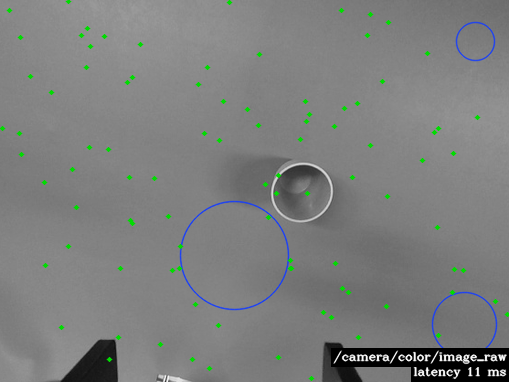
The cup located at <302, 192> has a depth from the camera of 550 millimeters.
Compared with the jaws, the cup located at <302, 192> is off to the right.
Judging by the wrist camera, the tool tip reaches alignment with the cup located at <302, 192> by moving up.
